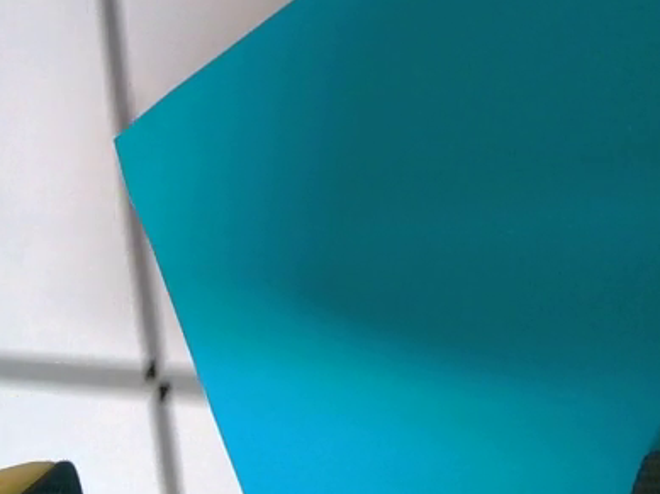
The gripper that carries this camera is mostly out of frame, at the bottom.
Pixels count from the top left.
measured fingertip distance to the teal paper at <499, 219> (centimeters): 4.4
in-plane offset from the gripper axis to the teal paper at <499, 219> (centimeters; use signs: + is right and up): [2.1, 3.1]
